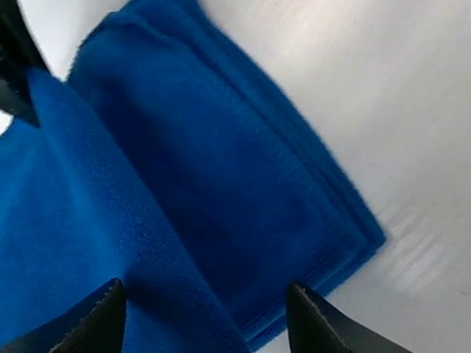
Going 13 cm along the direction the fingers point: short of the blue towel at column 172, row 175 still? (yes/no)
No
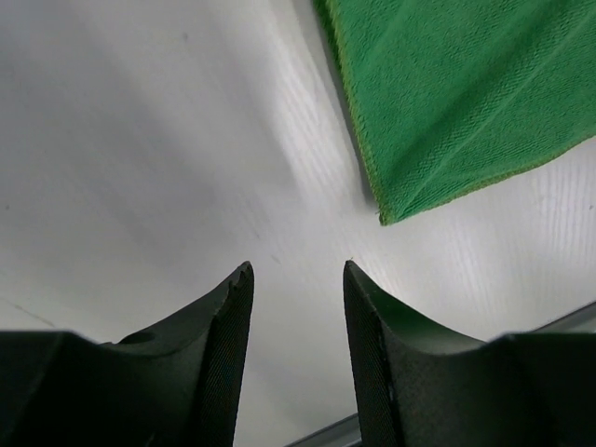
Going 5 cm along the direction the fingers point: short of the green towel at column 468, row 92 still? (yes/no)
Yes
